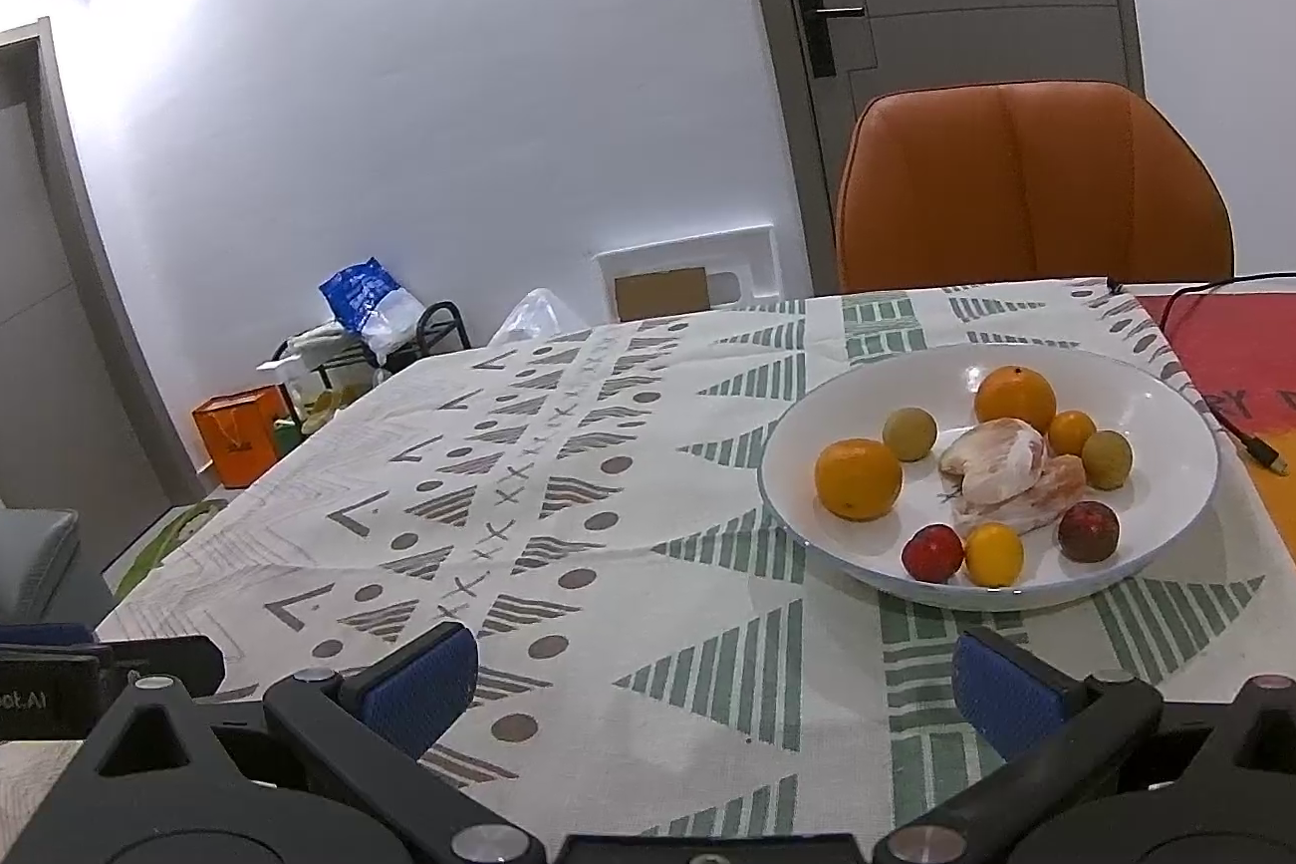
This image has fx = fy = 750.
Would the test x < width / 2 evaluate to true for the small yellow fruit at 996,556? no
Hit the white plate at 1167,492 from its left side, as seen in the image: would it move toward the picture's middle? no
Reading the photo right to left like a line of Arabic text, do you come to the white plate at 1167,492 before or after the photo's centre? before
